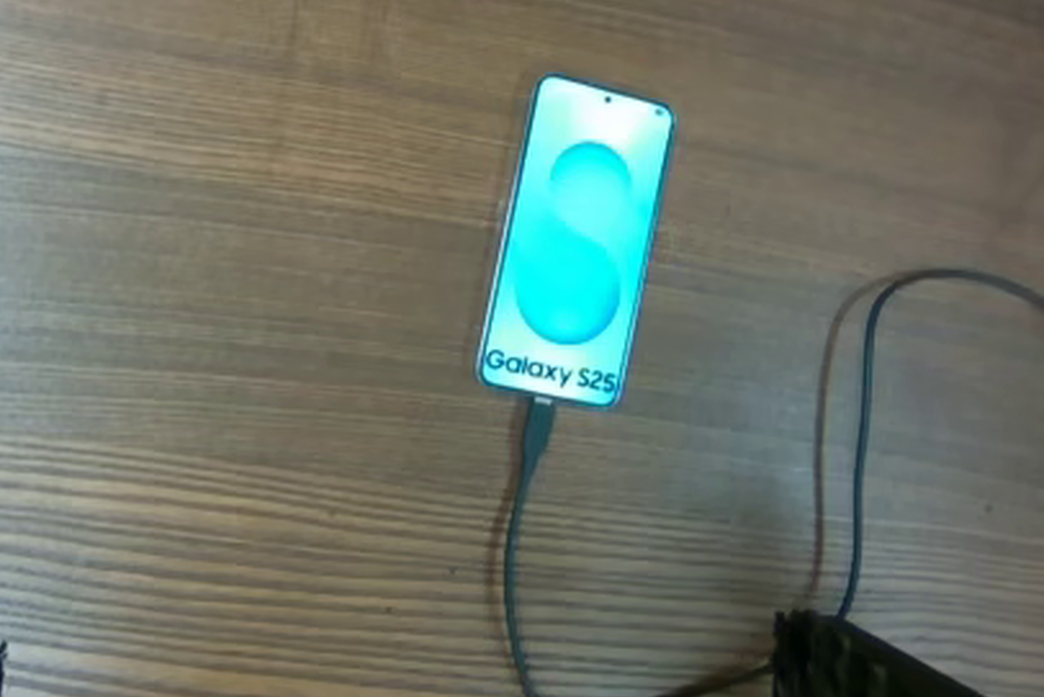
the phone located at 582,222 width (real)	7.0 centimeters
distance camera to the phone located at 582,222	38.9 centimeters
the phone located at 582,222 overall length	14.4 centimeters
